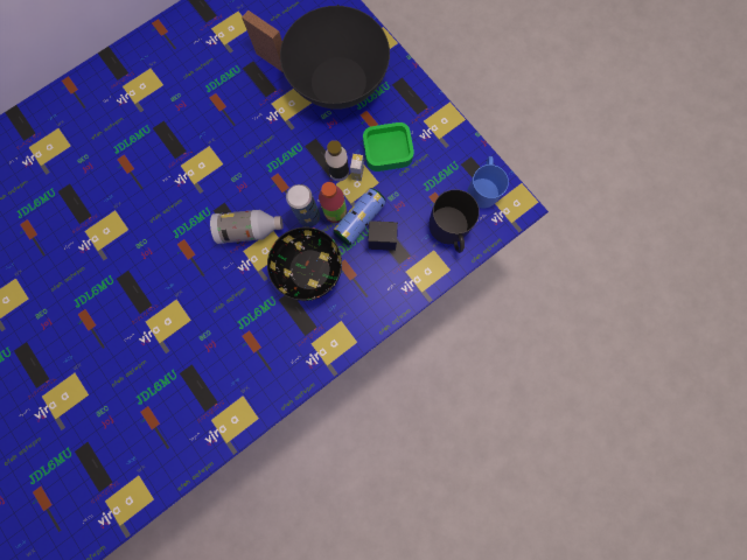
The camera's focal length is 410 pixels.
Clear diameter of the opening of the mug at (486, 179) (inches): 3 inches
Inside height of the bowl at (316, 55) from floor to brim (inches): 4 inches
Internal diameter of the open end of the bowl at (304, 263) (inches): 6 inches
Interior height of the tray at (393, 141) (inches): 1 inch
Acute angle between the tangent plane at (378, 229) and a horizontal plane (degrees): 0°
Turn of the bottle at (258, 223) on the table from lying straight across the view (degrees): 5°
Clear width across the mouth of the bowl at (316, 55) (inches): 10 inches
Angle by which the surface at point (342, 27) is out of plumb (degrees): 28°
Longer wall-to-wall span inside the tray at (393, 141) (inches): 4 inches
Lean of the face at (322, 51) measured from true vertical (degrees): 38°
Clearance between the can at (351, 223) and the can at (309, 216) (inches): 2 inches
